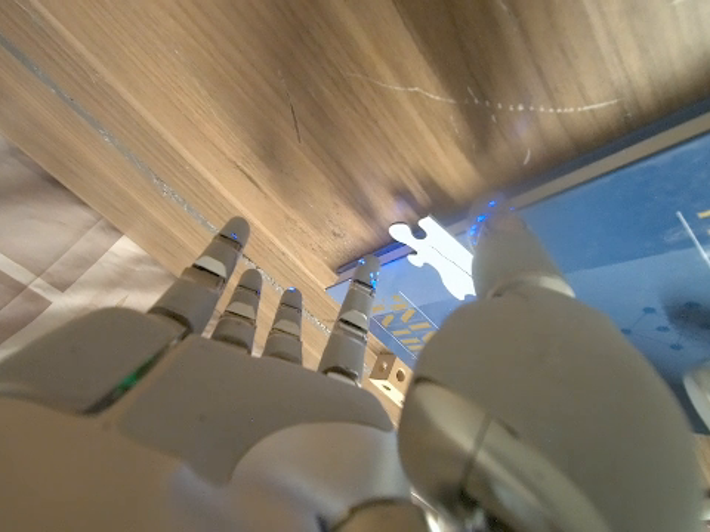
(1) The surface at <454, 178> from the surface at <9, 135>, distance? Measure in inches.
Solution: roughly 22.1 in
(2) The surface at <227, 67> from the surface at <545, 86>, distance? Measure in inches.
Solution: roughly 5.8 in
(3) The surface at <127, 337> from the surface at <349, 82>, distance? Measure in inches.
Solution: roughly 5.2 in
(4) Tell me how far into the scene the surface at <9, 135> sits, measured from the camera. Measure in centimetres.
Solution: roughly 40.1 cm
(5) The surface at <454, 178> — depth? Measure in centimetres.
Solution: roughly 16.3 cm
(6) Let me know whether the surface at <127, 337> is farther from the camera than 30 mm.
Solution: yep
